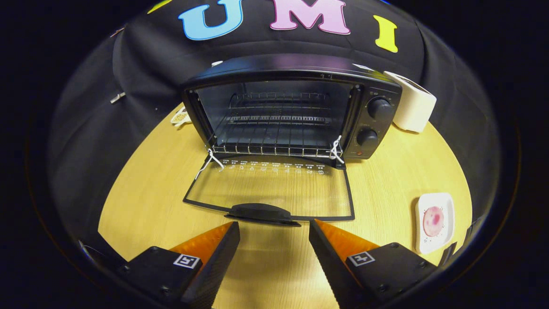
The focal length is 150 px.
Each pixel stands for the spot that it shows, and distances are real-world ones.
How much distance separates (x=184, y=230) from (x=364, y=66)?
1.539 ft

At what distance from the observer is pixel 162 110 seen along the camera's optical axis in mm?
605

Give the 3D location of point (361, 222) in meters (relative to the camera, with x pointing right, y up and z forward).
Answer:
(0.144, -0.127, 0.204)

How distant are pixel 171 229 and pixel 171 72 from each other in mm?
738

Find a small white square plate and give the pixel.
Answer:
(434, 242)

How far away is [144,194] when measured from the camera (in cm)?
26.6

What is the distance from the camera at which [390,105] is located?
164 millimetres

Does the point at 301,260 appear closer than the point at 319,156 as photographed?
Yes

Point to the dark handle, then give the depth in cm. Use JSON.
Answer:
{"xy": [262, 213], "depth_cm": 20.6}

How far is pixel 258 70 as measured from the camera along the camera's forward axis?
162 mm

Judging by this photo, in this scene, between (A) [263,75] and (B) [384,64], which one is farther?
(B) [384,64]

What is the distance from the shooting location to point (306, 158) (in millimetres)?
278

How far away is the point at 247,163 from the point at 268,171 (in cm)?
5.1

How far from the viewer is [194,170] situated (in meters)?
0.306

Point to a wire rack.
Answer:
(276, 135)

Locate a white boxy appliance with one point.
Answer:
(413, 107)

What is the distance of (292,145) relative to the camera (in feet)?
0.844

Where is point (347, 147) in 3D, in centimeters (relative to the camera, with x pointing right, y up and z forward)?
(13.1, 1.6, 25.7)

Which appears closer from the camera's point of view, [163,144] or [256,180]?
[256,180]

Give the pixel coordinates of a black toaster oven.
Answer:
(295, 107)

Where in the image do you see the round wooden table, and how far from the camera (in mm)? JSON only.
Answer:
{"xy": [148, 197], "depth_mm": 260}

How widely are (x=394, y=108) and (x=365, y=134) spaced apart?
0.236ft

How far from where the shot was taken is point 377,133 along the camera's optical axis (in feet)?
0.709
